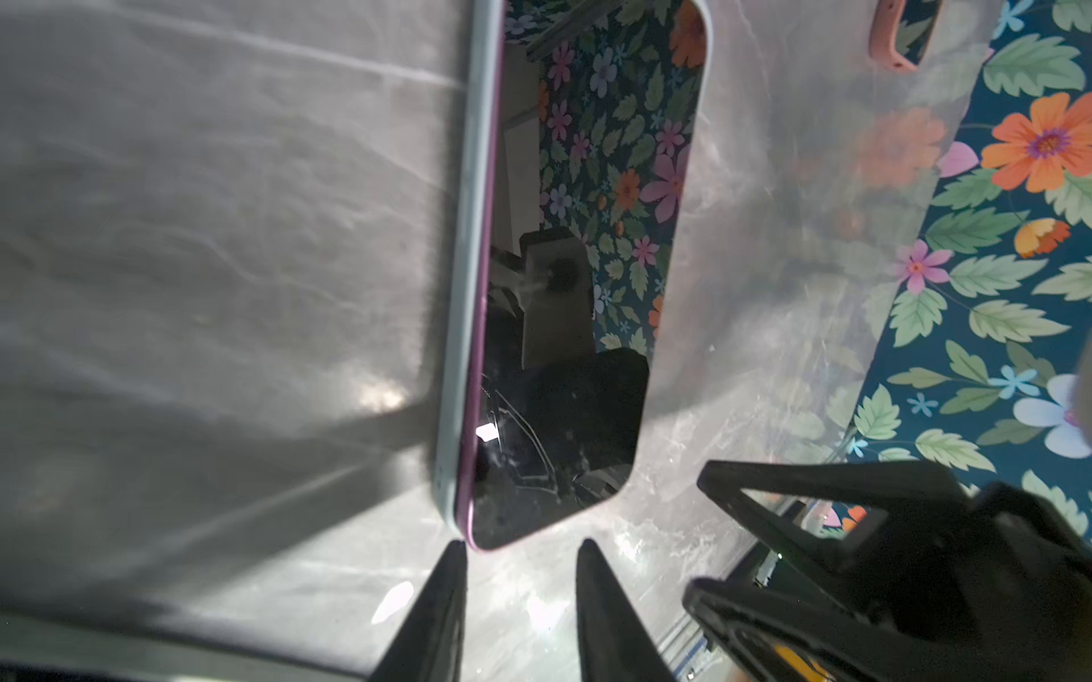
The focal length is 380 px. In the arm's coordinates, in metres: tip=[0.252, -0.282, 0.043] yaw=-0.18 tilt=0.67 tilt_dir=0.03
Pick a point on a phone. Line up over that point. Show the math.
Phone: at (904, 22)
Going straight down, the gripper lands at: (467, 503)
Offset right in the picture: about 0.281 m
Offset up in the picture: about 0.170 m
Picture right, in the arm's axes = (cos(yaw), sin(yaw)) = (cos(-0.18), sin(-0.18)) = (0.984, -0.179)
Picture up, in the arm's axes = (-sin(yaw), cos(yaw)) = (0.179, 0.984)
Move = offset right * picture right + offset up * picture up = 0.281 * (0.984, -0.179) + 0.170 * (0.179, 0.984) = (0.307, 0.117) m
Goal = tip + move = (0.252, -0.282) + (0.307, 0.117) = (0.559, -0.165) m
Distance to move = sqrt(0.307^2 + 0.117^2) = 0.329 m
Lined up before the move (within 0.02 m)? 0.329 >= 0.02, so no
